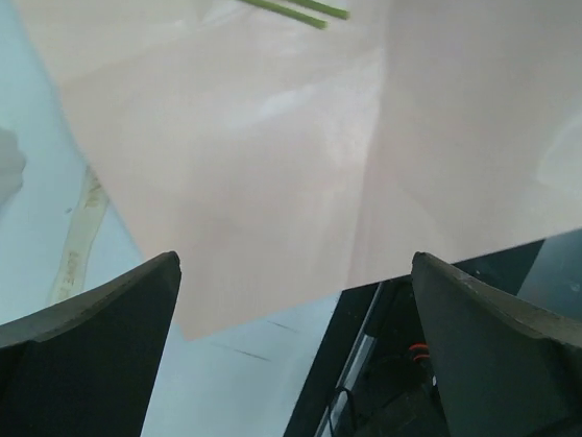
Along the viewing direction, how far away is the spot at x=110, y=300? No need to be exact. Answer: around 97 mm
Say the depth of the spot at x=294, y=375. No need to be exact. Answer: around 417 mm
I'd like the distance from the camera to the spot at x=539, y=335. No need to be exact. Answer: around 73 mm
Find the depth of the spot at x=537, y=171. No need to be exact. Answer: around 372 mm
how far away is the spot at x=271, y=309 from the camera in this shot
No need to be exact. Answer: around 401 mm
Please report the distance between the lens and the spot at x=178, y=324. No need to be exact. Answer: around 404 mm
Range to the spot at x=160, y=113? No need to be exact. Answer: around 359 mm
